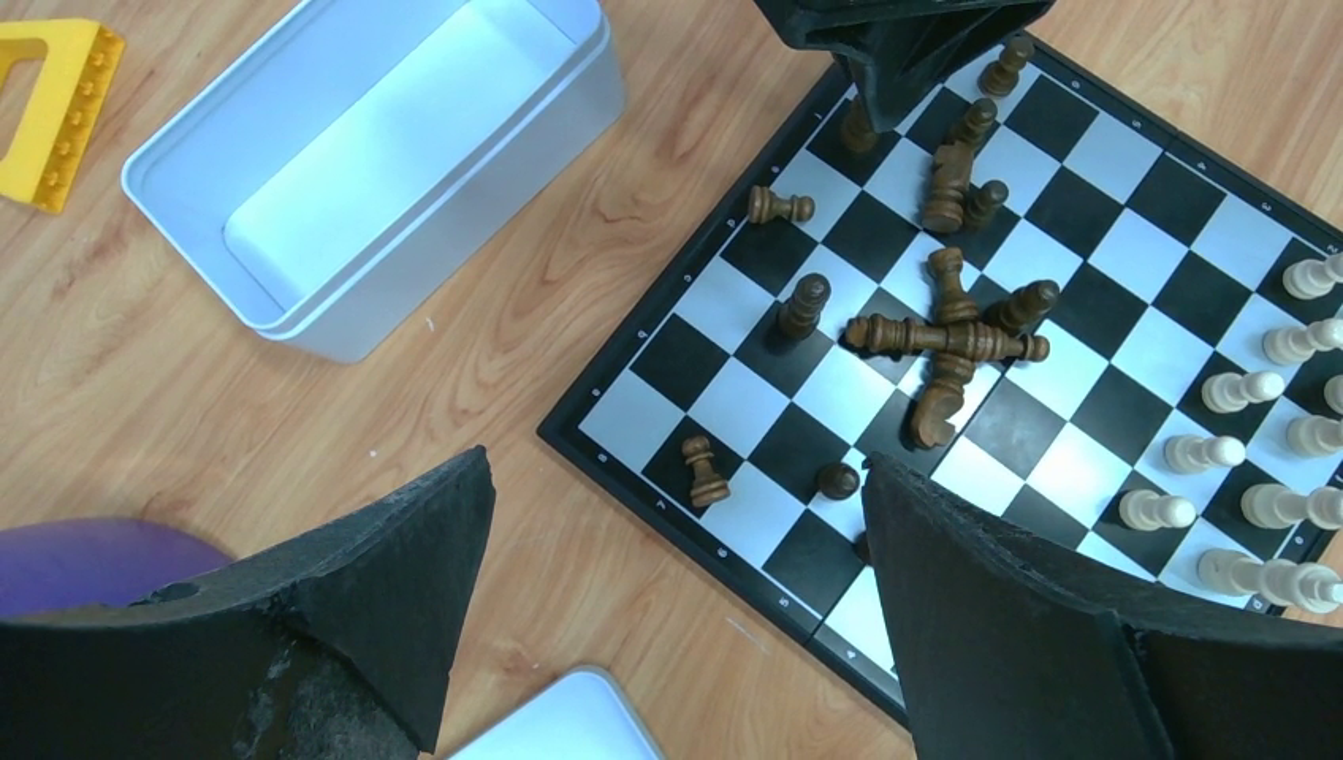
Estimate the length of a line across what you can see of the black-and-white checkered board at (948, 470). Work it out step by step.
Physical size ≈ 27.7 cm
Edges: (809, 647), (1201, 149)
Size in the image = sqrt((1201 - 809)^2 + (647 - 149)^2) = 634 px
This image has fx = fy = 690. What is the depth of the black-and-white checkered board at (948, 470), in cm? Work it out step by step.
Distance from the camera = focal length * physical size / size in the image = 690 * 27.7 / 634 = 30.1 cm
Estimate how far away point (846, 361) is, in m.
0.29
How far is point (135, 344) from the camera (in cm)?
32.2
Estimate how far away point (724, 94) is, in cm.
33.0
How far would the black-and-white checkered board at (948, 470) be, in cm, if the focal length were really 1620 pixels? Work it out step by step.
Distance from the camera = focal length * physical size / size in the image = 1620 * 27.7 / 634 = 70.8 cm
